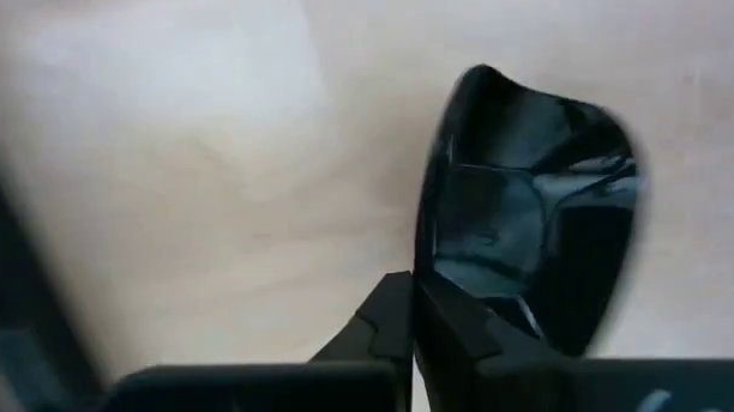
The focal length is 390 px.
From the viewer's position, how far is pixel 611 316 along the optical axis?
144mm

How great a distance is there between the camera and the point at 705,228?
13.6 centimetres

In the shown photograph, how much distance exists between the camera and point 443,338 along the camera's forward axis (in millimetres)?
71

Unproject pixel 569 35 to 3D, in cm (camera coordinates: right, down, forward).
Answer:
(6.4, -5.4, 12.2)

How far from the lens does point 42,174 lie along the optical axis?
0.137 metres

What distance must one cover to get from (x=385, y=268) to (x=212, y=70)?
90 millimetres

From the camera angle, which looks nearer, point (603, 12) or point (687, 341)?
point (603, 12)

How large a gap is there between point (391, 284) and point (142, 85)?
0.107 meters

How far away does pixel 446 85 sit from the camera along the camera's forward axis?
5.01 inches

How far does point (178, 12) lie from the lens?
0.123m

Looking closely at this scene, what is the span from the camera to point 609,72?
0.410 feet

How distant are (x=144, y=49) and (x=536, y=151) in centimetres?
12.9

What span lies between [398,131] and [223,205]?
0.067 metres

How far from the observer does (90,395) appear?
148 millimetres

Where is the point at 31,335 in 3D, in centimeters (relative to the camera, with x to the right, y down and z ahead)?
(-12.0, 4.7, 13.8)

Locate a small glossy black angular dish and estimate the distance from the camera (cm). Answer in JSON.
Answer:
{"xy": [529, 212], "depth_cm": 11.9}

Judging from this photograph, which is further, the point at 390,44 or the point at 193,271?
the point at 193,271
